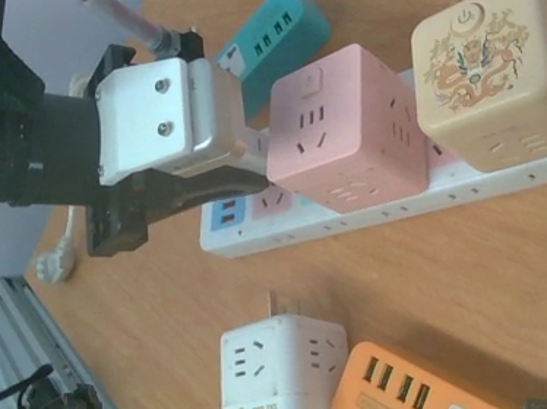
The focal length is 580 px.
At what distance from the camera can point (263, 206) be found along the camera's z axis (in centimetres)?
37.4

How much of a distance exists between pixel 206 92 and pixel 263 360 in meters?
0.142

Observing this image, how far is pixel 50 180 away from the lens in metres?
0.278

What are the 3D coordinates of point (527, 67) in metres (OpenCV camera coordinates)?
(0.093, -0.050, 0.207)

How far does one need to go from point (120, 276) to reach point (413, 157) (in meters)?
0.337

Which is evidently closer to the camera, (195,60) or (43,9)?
(195,60)

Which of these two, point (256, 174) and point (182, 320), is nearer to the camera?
point (256, 174)

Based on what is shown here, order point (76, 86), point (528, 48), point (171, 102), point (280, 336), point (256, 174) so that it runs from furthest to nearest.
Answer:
1. point (76, 86)
2. point (256, 174)
3. point (280, 336)
4. point (171, 102)
5. point (528, 48)

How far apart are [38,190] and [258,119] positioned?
211mm

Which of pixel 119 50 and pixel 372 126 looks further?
pixel 119 50

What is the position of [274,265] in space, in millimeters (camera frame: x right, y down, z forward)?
(1, 42, 395)

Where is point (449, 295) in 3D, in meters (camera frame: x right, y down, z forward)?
(0.093, 0.048, 0.297)

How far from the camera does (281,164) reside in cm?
28.5

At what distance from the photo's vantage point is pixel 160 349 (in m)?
0.460

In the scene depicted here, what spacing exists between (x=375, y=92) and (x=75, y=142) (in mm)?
144

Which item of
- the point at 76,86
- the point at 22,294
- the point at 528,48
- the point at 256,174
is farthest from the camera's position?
the point at 22,294

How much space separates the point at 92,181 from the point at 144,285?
0.750ft

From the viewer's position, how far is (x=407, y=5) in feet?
1.240

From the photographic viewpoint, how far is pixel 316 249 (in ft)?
1.225

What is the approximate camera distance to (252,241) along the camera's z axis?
38.4cm

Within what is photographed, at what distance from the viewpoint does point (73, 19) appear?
0.681 m

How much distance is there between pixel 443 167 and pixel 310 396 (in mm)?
135

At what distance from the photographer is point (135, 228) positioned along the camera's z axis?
281mm
